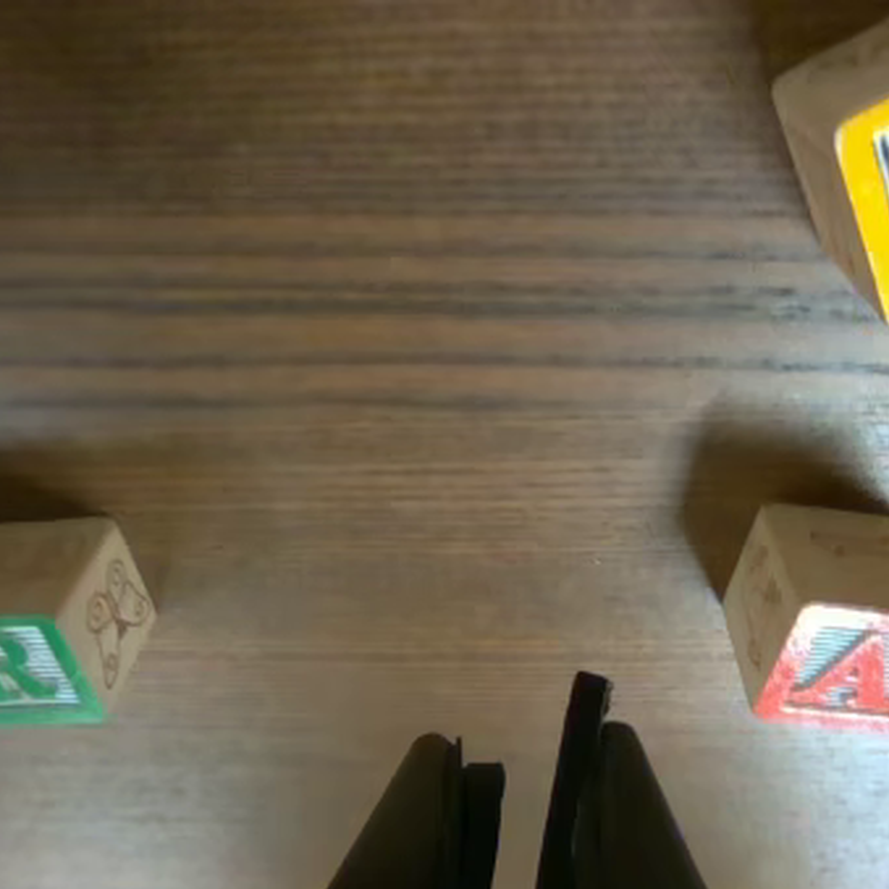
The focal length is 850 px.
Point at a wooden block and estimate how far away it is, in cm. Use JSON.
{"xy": [35, 625], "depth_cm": 15.7}
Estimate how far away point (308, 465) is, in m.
0.170
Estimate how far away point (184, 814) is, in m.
0.239
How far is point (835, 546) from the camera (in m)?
0.160
